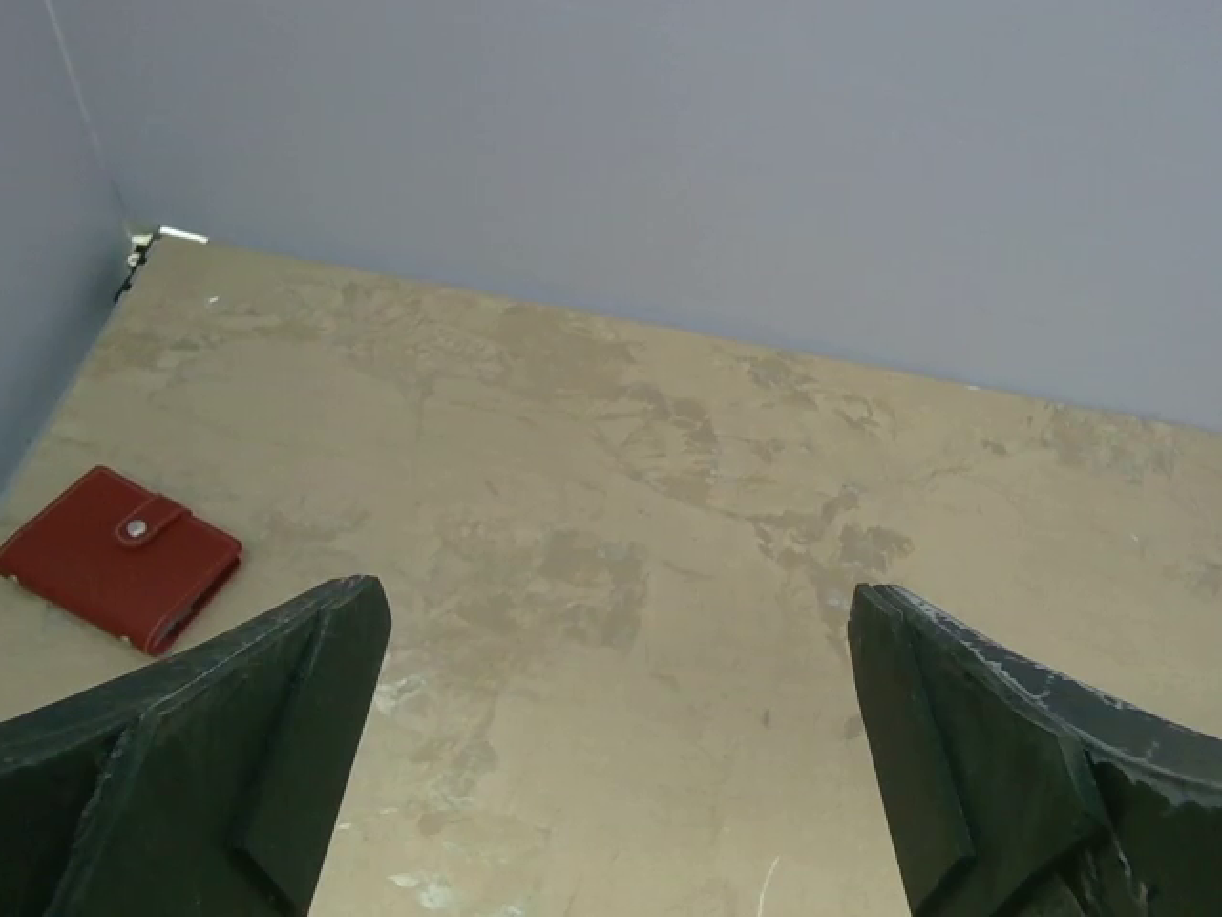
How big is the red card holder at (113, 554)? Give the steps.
Real span ≈ 10.8 cm
Edge pixels: (39, 513), (207, 601)
Apparent span = sqrt((207 - 39)^2 + (601 - 513)^2) = 190 px
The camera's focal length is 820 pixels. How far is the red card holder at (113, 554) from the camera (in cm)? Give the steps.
Depth = focal length * real span / apparent span = 820 * 10.8 / 190 = 46.6 cm
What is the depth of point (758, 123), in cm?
55.9
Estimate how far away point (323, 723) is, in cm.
12.1
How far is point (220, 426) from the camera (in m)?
0.55
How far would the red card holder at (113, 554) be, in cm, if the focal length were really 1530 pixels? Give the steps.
Depth = focal length * real span / apparent span = 1530 * 10.8 / 190 = 87.0 cm
